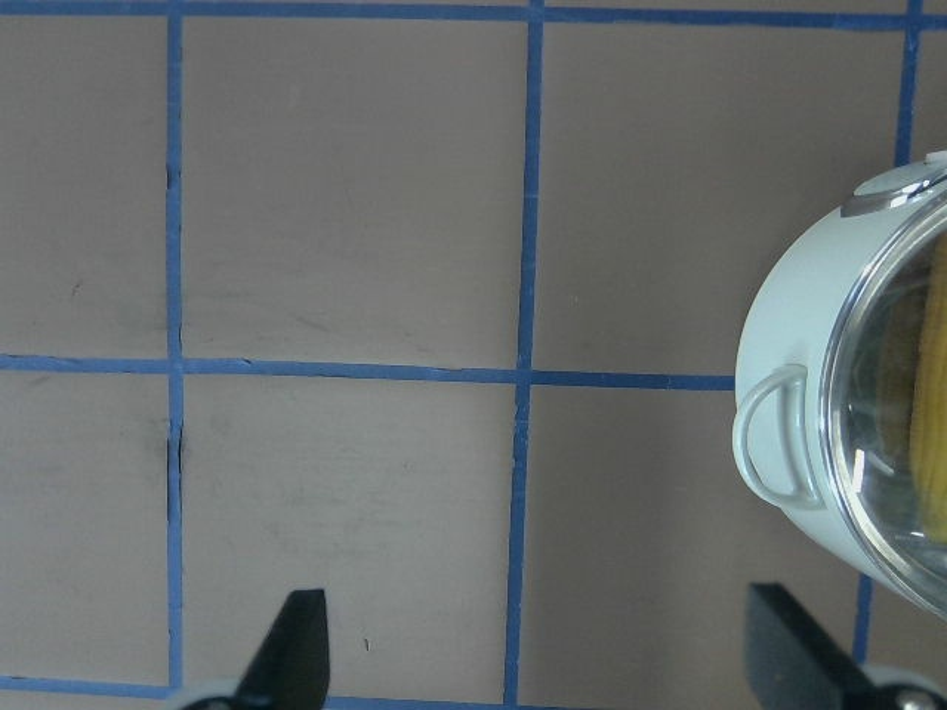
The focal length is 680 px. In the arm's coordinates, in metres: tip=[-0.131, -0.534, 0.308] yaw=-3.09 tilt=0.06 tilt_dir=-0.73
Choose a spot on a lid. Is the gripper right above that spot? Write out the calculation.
Lid: pixel (882, 406)
Spot straight below the gripper: (514, 412)
Offset right in the picture ≈ 0.220 m
Offset up in the picture ≈ 0.011 m
Picture right, in the arm's axes = (cos(yaw), sin(yaw)) = (cos(-3.09), sin(-3.09)) = (-0.999, -0.052)
Picture up, in the arm's axes = (-sin(yaw), cos(yaw)) = (0.052, -0.999)
Move = offset right × picture right + offset up × picture up = 0.220 × (-0.999, -0.052) + 0.011 × (0.052, -0.999) = (-0.219, -0.022) m
Goal = tip + move = (-0.131, -0.534) + (-0.219, -0.022) = (-0.350, -0.556) m
Length of the move = √((-0.219)² + (-0.022)²) = 0.220 m
Lined up (within 0.02 m)? 0.220 ≥ 0.02, so no
